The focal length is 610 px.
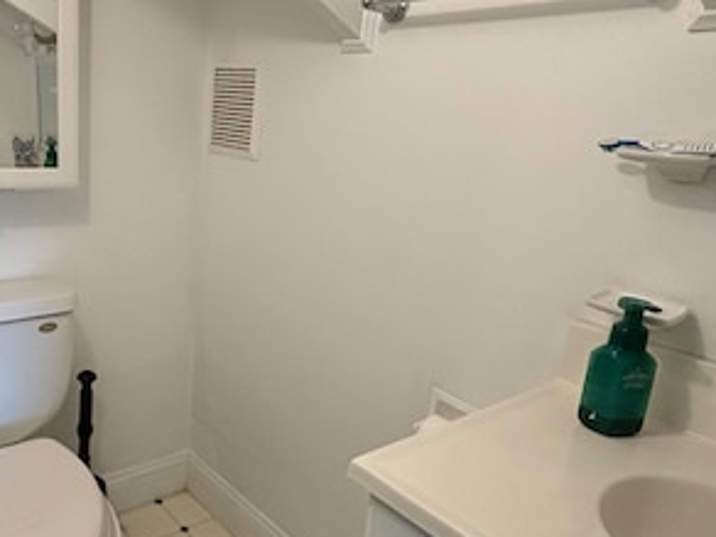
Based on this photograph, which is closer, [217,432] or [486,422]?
[486,422]

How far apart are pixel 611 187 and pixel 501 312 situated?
0.90 ft

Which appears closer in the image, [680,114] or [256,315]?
[680,114]

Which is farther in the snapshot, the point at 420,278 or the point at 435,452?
the point at 420,278

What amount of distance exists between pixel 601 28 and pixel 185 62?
1014 mm

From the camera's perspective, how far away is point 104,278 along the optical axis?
1.57m

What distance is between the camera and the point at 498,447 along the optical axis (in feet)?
2.78

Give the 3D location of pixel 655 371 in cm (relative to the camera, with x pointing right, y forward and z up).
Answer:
(40, 98, -15)

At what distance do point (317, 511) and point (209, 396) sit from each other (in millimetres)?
501

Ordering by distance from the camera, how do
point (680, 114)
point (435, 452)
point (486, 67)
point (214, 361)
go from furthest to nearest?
point (214, 361) → point (486, 67) → point (680, 114) → point (435, 452)

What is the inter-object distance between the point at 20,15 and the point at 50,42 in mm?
78

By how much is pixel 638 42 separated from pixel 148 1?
3.59ft

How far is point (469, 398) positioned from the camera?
48.0 inches

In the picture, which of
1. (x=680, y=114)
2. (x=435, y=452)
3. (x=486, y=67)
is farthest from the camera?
(x=486, y=67)

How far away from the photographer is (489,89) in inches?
44.2

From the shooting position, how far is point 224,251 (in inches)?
65.9

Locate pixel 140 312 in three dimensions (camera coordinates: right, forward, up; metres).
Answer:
(-0.64, 1.68, -0.13)

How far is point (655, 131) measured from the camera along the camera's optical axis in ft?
3.18

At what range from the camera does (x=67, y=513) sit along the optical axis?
1074mm

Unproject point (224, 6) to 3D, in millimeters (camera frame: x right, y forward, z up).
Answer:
(-356, 1546, 675)

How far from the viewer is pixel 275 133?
147 centimetres

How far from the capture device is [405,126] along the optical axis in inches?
48.8

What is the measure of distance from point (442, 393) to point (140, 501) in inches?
44.2
